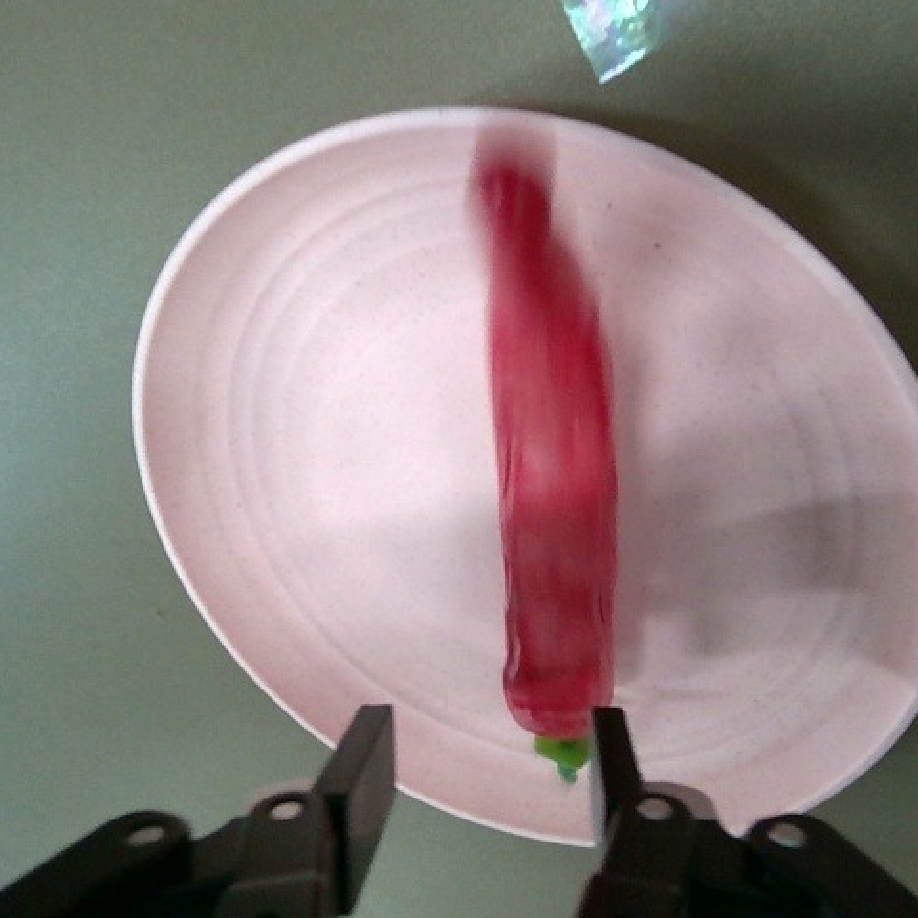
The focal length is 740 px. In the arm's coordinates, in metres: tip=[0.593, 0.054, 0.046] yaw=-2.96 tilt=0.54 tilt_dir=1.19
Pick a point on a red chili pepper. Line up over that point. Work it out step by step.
Red chili pepper: pixel (544, 335)
Spot straight below the gripper: (516, 686)
Offset right in the picture ~ 0.005 m
Offset up in the picture ~ 0.086 m
Picture right, in the arm's axes = (cos(yaw), sin(yaw)) = (cos(-2.96), sin(-2.96)) = (-0.984, -0.181)
Picture up, in the arm's axes = (-sin(yaw), cos(yaw)) = (0.181, -0.984)
Move = offset right * picture right + offset up * picture up = 0.005 * (-0.984, -0.181) + 0.086 * (0.181, -0.984) = (0.011, -0.086) m
Goal = tip + move = (0.593, 0.054) + (0.011, -0.086) = (0.604, -0.032) m
Distance to move = sqrt(0.011**2 + (-0.086)**2) = 0.087 m
Lined up already (within 0.02 m)? 0.087 >= 0.02, so no
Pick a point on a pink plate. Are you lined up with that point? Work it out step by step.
Pink plate: pixel (314, 415)
Spot straight below the gripper: (516, 686)
Offset right in the picture ~ -0.063 m
Offset up in the picture ~ 0.052 m
Picture right, in the arm's axes = (cos(yaw), sin(yaw)) = (cos(-2.96), sin(-2.96)) = (-0.984, -0.181)
Picture up, in the arm's axes = (-sin(yaw), cos(yaw)) = (0.181, -0.984)
Move = offset right * picture right + offset up * picture up = -0.063 * (-0.984, -0.181) + 0.052 * (0.181, -0.984) = (0.071, -0.040) m
Goal = tip + move = (0.593, 0.054) + (0.071, -0.040) = (0.664, 0.014) m
Distance to move = sqrt(0.071**2 + (-0.040)**2) = 0.081 m
Lined up (within 0.02 m)? 0.081 >= 0.02, so no
